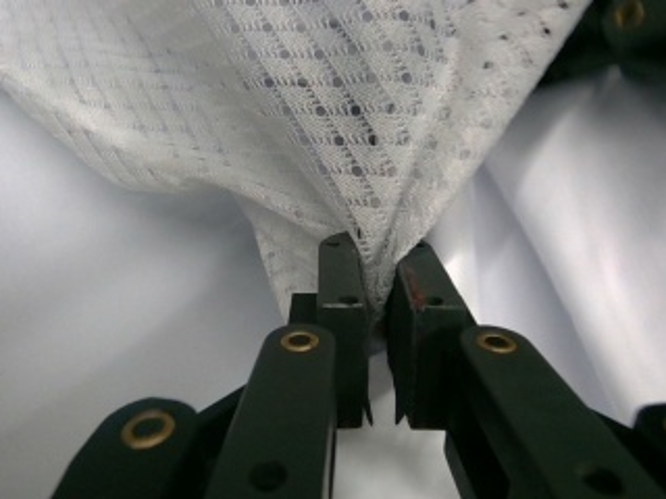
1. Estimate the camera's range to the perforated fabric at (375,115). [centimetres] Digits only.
9.3
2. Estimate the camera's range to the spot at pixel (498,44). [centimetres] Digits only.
9.1
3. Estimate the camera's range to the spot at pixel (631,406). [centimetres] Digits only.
17.4
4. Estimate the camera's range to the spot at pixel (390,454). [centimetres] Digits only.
14.7
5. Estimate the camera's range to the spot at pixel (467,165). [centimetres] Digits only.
9.4
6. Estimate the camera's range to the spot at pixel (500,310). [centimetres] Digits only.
17.3
